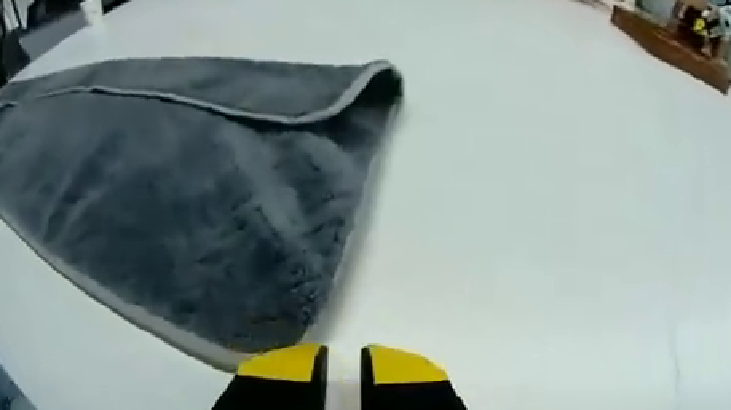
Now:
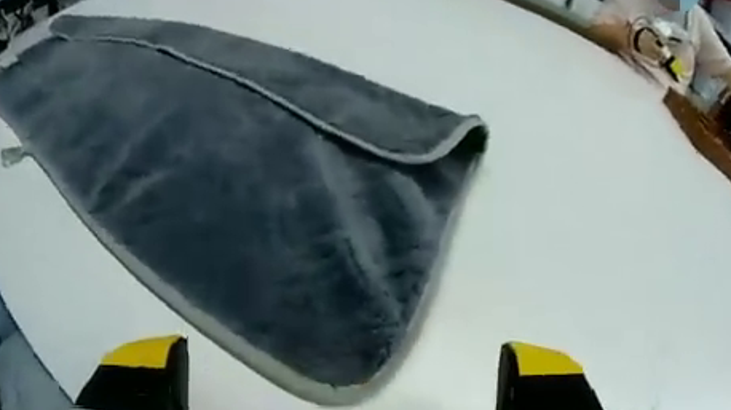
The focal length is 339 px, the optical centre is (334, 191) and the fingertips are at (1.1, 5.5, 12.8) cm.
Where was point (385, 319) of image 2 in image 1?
[304, 275]
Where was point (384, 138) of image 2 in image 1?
[290, 106]
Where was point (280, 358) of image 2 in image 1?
[206, 335]
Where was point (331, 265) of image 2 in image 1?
[246, 234]
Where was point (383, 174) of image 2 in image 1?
[296, 140]
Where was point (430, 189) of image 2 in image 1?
[347, 142]
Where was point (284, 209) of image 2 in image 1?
[204, 195]
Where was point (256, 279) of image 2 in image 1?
[179, 265]
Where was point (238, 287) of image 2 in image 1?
[164, 276]
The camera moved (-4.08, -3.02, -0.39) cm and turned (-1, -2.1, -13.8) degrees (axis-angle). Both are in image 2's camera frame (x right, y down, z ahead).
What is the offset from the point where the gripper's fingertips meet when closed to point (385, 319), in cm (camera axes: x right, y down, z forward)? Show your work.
In image 1: (304, 275)
Lens distortion: small
With the camera's turn undone = (304, 275) rotated by (1, 2.1, 13.8) degrees = (298, 261)
Parallax in x = 298 − 385 = -87 px
Pixels from centre = 298 − 334 = -36 px
Depth = (focal length × move right − pixels from centre × move ahead) ÷ parallax = (339 × (-4.08) − (-36) × (-0.39)) ÷ (-87) = (-1383.12 − 14.04) ÷ (-87) = -1397.16 ÷ (-87) = 16.1 cm
Right of the camera ≈ 2.6 cm
Down from the camera ≈ 6.5 cm
From the fingertips = (right, down, depth) − fingertips = (2.6, 6.5, 16.1) − (1.1, 5.5, 12.8) = (1.5, 1.0, 3.3) cm
Between the fingers? no
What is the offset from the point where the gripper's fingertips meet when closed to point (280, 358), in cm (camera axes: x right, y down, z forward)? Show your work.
In image 1: (206, 335)
Lens distortion: too large to triangulate
Estimated depth ≈ 14.1 cm
Right of the camera ≈ -2.5 cm
Down from the camera ≈ 7.7 cm
From the fingertips = (right, down, depth) − fingertips = (-2.5, 7.7, 14.1) − (1.1, 5.5, 12.8) = (-3.6, 2.2, 1.3) cm
Between the fingers? no
